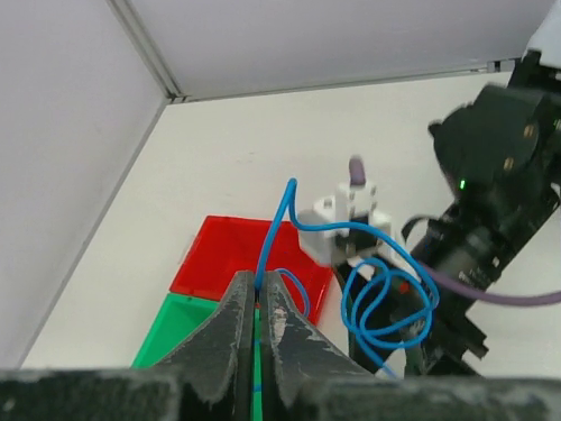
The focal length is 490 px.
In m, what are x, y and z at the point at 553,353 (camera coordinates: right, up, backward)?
(0.271, -0.142, -0.485)

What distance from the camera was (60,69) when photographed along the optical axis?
80.1 cm

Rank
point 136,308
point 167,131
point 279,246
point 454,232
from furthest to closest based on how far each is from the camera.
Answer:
1. point 167,131
2. point 136,308
3. point 279,246
4. point 454,232

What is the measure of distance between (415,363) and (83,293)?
59.8 cm

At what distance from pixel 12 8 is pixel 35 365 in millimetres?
536

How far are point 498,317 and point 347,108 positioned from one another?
1.391 feet

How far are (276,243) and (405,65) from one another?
1.503 ft

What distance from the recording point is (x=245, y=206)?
29.59 inches

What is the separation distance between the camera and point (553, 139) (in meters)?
0.311

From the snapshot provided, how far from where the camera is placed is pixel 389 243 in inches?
11.49

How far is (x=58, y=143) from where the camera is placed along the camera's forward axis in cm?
80.1

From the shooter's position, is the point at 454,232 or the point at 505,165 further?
the point at 454,232

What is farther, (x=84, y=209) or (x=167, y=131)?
(x=167, y=131)

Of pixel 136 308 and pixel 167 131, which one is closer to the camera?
pixel 136 308

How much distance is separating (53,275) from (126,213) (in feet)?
0.513

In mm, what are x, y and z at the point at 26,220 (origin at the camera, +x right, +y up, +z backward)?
(-399, -16, -743)

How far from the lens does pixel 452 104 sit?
74.3 centimetres

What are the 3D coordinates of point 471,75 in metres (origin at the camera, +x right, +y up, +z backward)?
(0.303, 0.214, -0.783)

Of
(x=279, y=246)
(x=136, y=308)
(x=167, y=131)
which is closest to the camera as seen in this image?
(x=279, y=246)

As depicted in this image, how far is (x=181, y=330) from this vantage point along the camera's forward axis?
0.598 m

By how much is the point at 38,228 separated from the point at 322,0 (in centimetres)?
60.0

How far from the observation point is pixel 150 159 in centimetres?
91.0

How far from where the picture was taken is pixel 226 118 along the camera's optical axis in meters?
0.911
